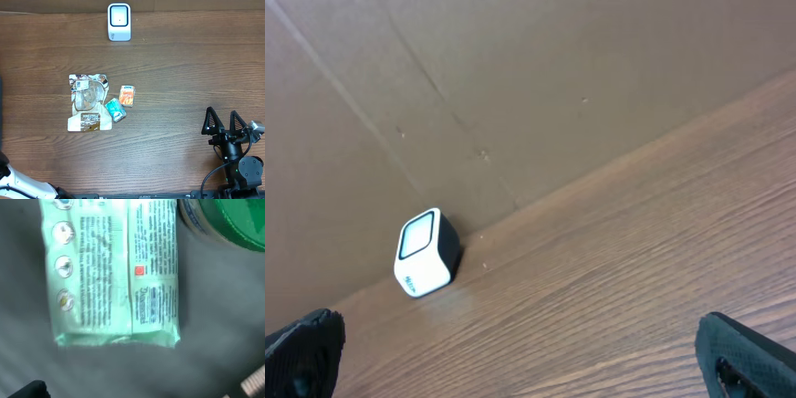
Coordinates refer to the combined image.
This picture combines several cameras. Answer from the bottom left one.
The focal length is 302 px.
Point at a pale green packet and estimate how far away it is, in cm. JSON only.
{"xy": [110, 234], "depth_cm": 16.3}
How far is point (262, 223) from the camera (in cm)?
10.9
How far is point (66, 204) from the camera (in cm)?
16.1
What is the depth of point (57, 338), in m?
0.175
